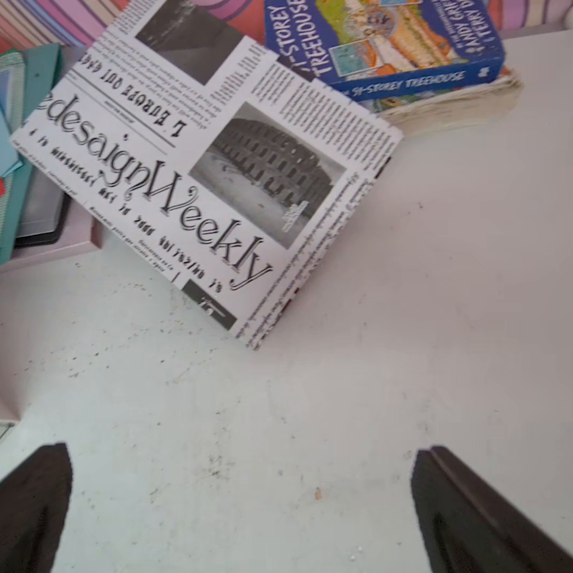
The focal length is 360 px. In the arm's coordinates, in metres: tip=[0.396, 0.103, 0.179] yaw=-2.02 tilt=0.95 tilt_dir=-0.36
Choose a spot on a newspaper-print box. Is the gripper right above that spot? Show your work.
Newspaper-print box: pixel (197, 167)
Where the gripper would land: (279, 467)
Error right in the picture ≈ -0.054 m
Error up in the picture ≈ 0.187 m
Picture right, in the arm's axes = (cos(yaw), sin(yaw)) = (cos(-2.02), sin(-2.02)) = (-0.434, -0.901)
Picture up, in the arm's axes = (-sin(yaw), cos(yaw)) = (0.901, -0.434)
Move = error right × picture right + error up × picture up = -0.054 × (-0.434, -0.901) + 0.187 × (0.901, -0.434) = (0.192, -0.033) m
Target = tip + move = (0.396, 0.103) + (0.192, -0.033) = (0.588, 0.070) m
Length of the move = √(0.192² + (-0.033)²) = 0.195 m
Lined up (within 0.02 m)? 0.195 ≥ 0.02, so no
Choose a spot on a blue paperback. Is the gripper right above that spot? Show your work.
Blue paperback: pixel (385, 34)
Where the gripper would land: (279, 467)
Error right in the picture ≈ 0.110 m
Error up in the picture ≈ 0.332 m
Picture right, in the arm's axes = (cos(yaw), sin(yaw)) = (cos(-2.02), sin(-2.02)) = (-0.434, -0.901)
Picture up, in the arm's axes = (-sin(yaw), cos(yaw)) = (0.901, -0.434)
Move = error right × picture right + error up × picture up = 0.110 × (-0.434, -0.901) + 0.332 × (0.901, -0.434) = (0.251, -0.243) m
Target = tip + move = (0.396, 0.103) + (0.251, -0.243) = (0.647, -0.140) m
Length of the move = √(0.251² + (-0.243)²) = 0.349 m
Lined up (within 0.02 m)? 0.349 ≥ 0.02, so no
